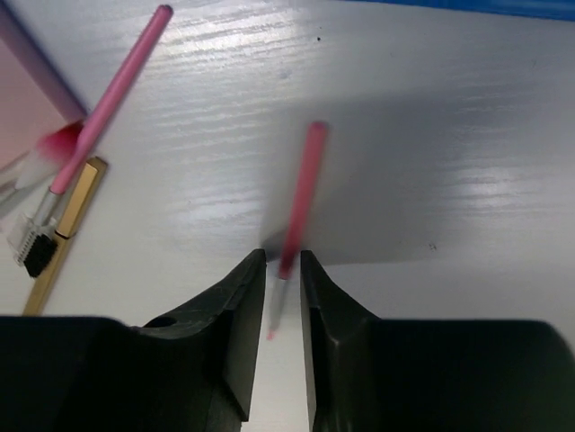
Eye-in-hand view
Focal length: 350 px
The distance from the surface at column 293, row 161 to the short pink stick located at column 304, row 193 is 13 mm.
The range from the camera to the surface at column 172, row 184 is 139 mm.
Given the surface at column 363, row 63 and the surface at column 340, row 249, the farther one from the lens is the surface at column 340, row 249.
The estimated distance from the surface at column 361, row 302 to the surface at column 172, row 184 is 94 mm.
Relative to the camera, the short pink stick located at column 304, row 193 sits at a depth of 135 mm.
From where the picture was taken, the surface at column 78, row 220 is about 148 mm away.
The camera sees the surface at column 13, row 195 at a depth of 146 mm.
